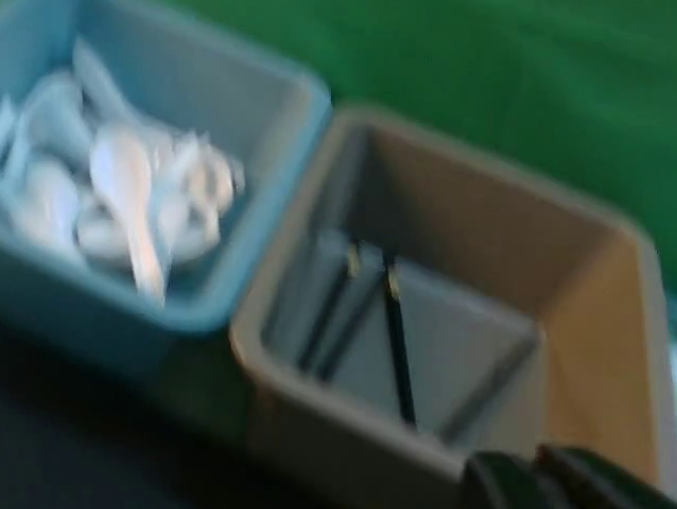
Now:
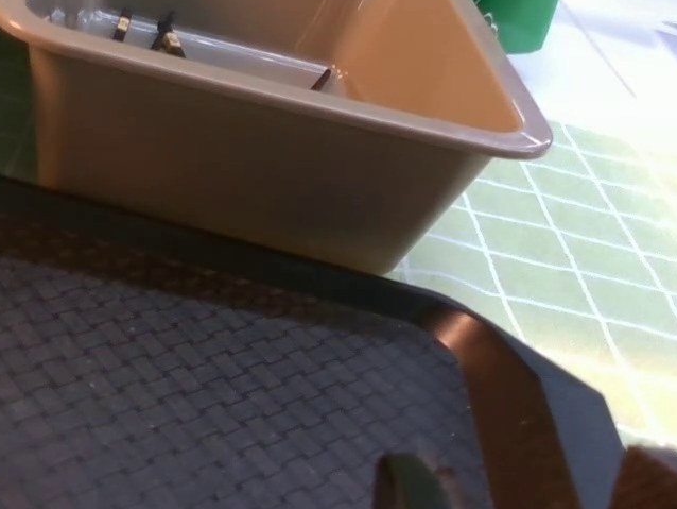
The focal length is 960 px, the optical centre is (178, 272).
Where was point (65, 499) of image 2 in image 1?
out of view
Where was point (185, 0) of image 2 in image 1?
[412, 240]
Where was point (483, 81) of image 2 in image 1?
[641, 458]
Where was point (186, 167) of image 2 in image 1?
[363, 482]
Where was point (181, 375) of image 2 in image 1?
out of view
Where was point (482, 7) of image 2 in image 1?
out of view
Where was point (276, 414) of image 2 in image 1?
out of view
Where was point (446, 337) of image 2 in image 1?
out of view
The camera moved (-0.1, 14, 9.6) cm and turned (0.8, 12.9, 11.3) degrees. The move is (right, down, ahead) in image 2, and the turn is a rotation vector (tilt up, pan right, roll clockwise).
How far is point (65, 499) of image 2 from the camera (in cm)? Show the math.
Match in image 1: out of view, so can't triangulate
Depth ~ 28.2 cm
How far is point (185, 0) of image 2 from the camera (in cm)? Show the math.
Match in image 1: (412, 240)
Lens distortion: small
Without the rotation = (412, 240) rotated by (-0.8, -12.9, -11.3) degrees = (184, 231)
Disparity in y = 231 - 0 = 231 px
Pixels from centre = 231 - 272 = -41 px
Depth = (focal length * move down - pixels from centre * move ahead) / disparity = (960 * 14 - (-41) * 9.6) / 231 = (13440 - (-393.6)) / 231 = 13833.6 / 231 = 59.9 cm
